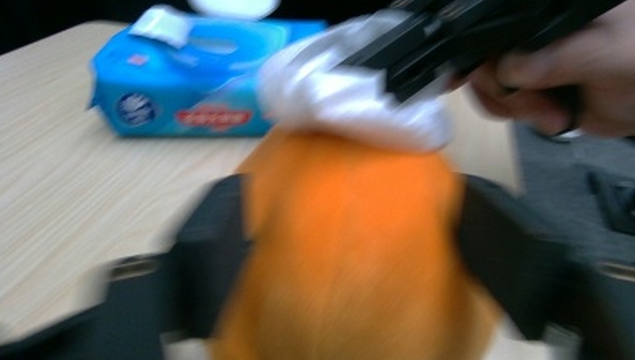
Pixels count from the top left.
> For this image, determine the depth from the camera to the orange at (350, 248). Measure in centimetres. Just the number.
9.2
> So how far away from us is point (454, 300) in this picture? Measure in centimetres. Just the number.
8.3
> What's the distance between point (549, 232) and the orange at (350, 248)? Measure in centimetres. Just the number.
4.5
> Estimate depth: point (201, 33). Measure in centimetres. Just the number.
31.5
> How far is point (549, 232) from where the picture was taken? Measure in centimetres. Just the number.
6.4
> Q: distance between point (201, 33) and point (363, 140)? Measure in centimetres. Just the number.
26.2
